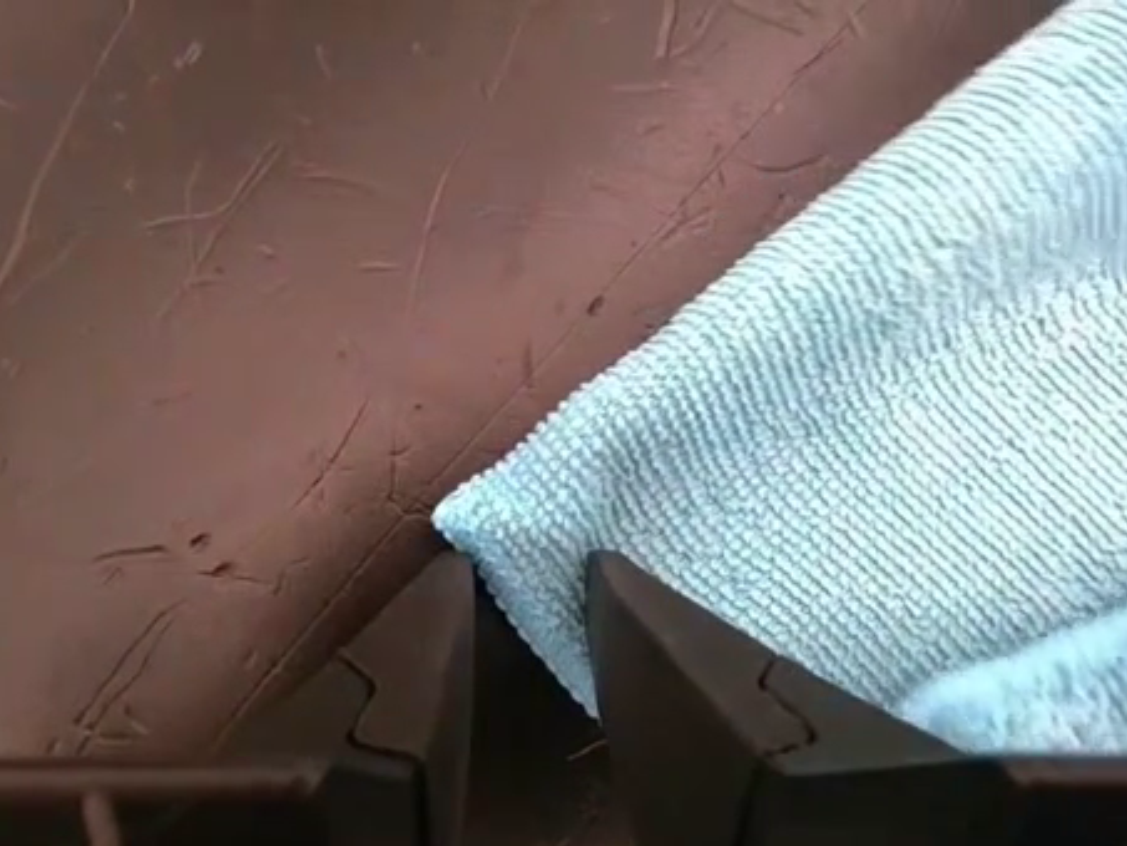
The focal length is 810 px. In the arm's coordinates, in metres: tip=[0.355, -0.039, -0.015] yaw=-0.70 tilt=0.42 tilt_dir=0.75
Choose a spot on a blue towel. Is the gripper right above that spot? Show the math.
Blue towel: pixel (906, 451)
Going straight down, the gripper lands at: (531, 597)
Gap right in the picture ≈ 0.051 m
Gap up in the picture ≈ 0.020 m
Picture right, in the arm's axes = (cos(yaw), sin(yaw)) = (cos(-0.70), sin(-0.70)) = (0.765, -0.644)
Picture up, in the arm's axes = (-sin(yaw), cos(yaw)) = (0.644, 0.765)
Move = gap right × picture right + gap up × picture up = 0.051 × (0.765, -0.644) + 0.020 × (0.644, 0.765) = (0.052, -0.018) m
Goal = tip + move = (0.355, -0.039) + (0.052, -0.018) = (0.407, -0.057) m
Distance to move = √(0.052² + (-0.018)²) = 0.055 m
Lined up (within 0.02 m)? 0.055 ≥ 0.02, so no
